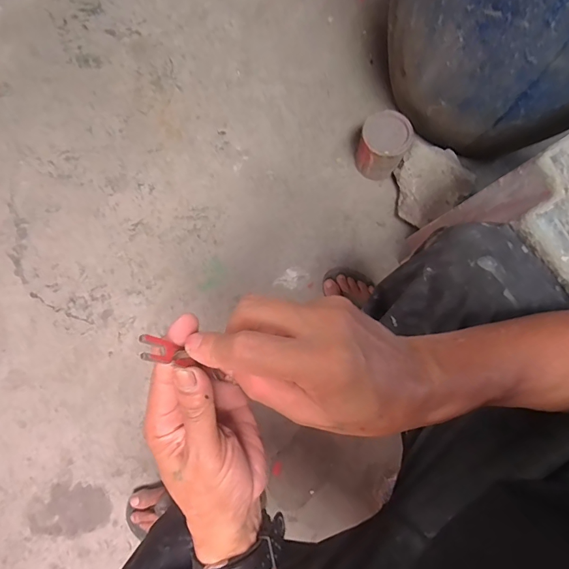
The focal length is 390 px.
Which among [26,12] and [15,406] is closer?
[15,406]

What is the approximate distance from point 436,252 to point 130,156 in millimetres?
765

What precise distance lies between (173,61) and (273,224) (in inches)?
18.89

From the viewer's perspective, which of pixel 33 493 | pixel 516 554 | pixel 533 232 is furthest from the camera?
pixel 33 493

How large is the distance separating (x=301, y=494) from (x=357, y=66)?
953mm

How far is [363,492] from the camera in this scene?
2.461 ft

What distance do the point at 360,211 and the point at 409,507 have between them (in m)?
0.616

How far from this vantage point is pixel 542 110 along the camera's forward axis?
2.061 ft

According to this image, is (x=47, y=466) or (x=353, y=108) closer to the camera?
(x=47, y=466)

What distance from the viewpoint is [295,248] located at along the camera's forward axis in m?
0.860

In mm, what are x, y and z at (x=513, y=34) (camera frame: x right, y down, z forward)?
(310, -337, 525)

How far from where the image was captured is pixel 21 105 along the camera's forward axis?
898mm

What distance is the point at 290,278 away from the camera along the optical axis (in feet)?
2.780

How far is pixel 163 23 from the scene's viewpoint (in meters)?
0.957

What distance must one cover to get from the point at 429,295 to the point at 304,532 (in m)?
0.587

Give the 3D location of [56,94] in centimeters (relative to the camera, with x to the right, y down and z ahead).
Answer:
(-52.9, -43.9, 90.1)

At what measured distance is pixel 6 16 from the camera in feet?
3.081

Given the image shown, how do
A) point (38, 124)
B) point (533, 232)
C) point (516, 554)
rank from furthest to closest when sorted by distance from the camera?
point (38, 124) → point (533, 232) → point (516, 554)

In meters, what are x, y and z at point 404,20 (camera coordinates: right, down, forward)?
(0.204, -0.449, 0.662)

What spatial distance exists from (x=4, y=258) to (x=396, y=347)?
0.927m

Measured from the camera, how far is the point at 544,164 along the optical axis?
45.8cm

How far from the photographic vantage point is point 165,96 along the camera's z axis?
92.1 centimetres

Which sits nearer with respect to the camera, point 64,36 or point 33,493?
point 33,493
